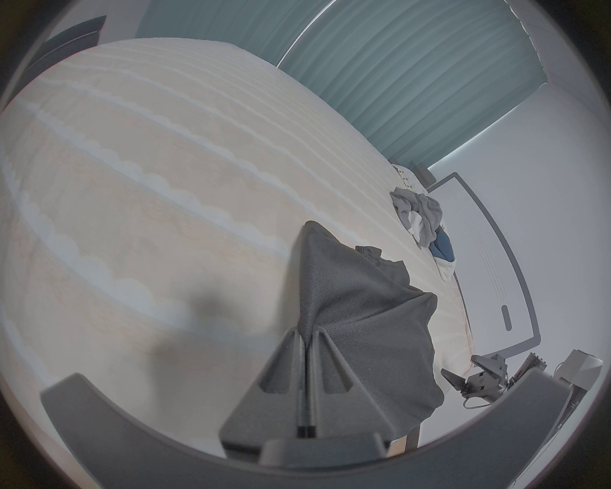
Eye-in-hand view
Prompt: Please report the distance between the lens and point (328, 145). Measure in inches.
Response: 14.3

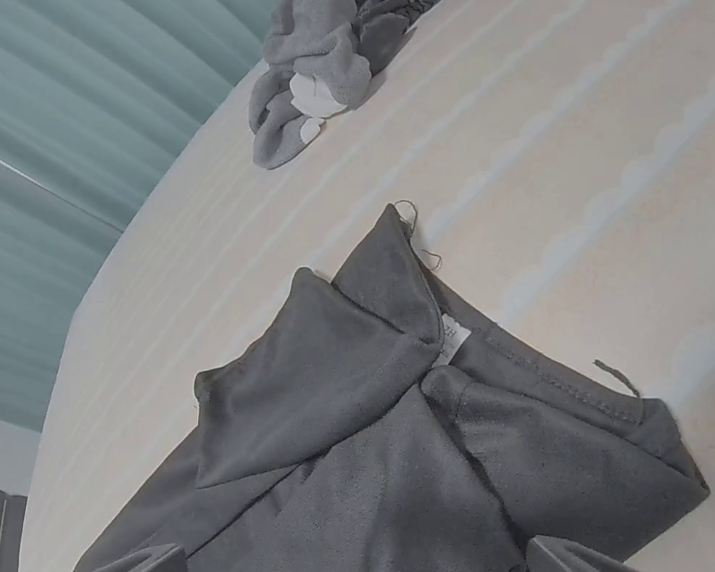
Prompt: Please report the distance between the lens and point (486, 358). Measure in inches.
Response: 6.2

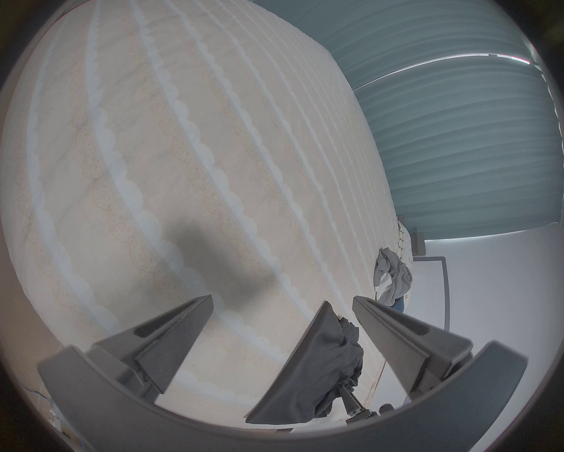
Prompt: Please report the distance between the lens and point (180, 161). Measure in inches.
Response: 4.6

